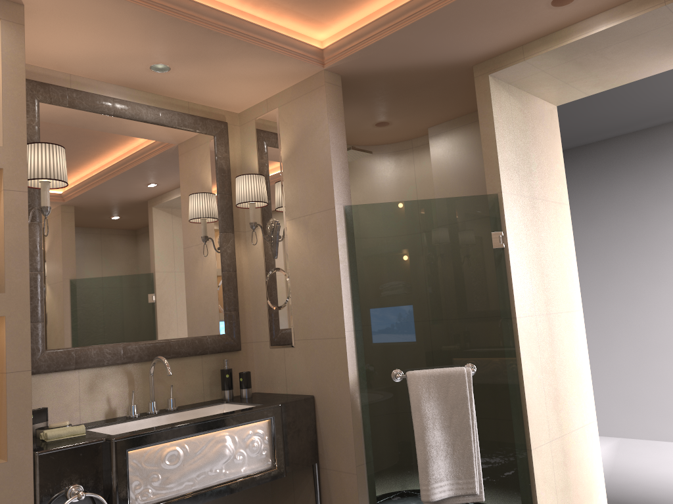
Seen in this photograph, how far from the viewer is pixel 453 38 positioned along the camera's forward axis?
9.01 feet

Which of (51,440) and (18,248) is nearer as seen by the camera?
(18,248)

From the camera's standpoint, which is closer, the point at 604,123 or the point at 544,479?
the point at 544,479

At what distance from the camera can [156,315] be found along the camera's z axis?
9.57 ft

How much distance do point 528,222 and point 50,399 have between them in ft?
8.11

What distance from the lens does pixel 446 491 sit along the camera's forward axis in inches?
106

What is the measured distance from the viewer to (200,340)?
3.05 m

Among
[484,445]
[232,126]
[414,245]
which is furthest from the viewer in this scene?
[414,245]

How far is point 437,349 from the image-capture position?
6140 millimetres

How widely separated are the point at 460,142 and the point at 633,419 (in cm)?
303

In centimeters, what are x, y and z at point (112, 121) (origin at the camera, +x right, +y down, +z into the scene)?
(-111, -65, 289)

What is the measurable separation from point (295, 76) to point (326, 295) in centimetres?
115

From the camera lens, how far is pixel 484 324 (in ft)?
20.1

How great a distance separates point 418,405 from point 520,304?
2.39ft

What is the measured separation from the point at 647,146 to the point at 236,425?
4306mm

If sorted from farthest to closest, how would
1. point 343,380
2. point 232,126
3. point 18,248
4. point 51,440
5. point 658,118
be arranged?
point 658,118, point 232,126, point 343,380, point 51,440, point 18,248

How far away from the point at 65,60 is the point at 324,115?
123cm

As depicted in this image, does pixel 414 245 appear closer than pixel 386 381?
No

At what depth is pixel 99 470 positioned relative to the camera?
7.09ft

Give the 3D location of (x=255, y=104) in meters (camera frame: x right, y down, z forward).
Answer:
(-0.46, -0.85, 3.36)

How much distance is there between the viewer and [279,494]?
313 cm

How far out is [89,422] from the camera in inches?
104

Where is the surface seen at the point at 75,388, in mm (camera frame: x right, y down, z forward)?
(-1172, 612, 2615)
